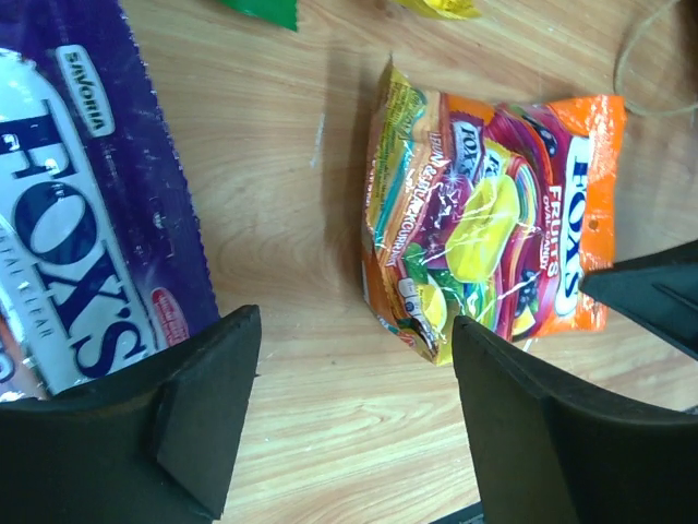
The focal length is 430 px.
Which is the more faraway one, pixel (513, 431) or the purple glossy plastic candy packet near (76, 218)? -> the purple glossy plastic candy packet near (76, 218)
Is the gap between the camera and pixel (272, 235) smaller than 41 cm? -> yep
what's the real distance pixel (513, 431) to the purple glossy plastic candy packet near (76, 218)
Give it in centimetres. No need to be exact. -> about 12 cm
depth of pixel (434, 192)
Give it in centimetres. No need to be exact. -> about 17 cm
